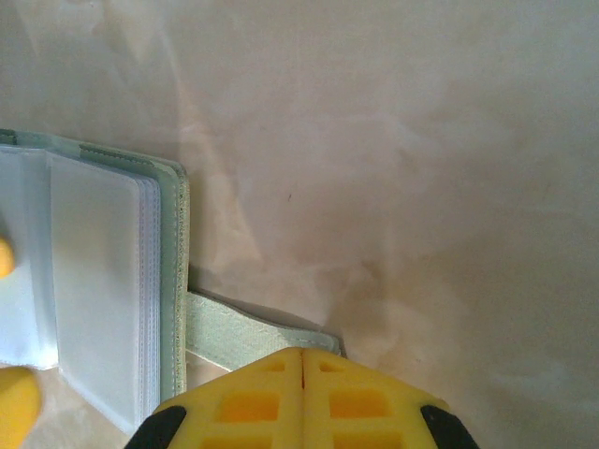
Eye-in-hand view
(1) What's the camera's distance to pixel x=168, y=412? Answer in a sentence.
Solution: The range from the camera to pixel x=168, y=412 is 2.4 inches.
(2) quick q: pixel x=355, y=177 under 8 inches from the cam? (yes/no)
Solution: Yes
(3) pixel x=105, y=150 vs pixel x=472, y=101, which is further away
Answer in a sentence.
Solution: Seen from the camera, of pixel x=105, y=150 and pixel x=472, y=101 the further one is pixel x=105, y=150.
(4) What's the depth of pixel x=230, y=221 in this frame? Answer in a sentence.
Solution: Looking through the camera, pixel x=230, y=221 is about 4.2 inches away.
